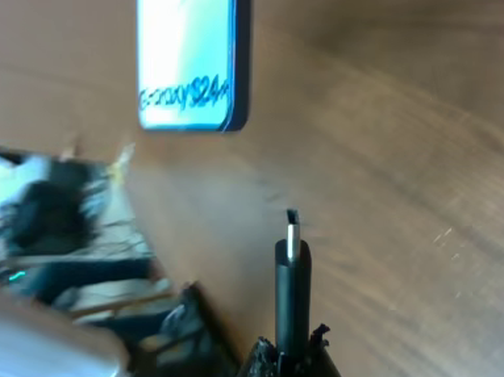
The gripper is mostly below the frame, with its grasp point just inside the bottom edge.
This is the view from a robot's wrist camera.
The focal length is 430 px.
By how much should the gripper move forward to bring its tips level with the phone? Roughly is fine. approx. 86 mm
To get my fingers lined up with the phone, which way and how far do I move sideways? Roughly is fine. 36 mm to the left
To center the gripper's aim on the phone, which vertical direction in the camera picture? up
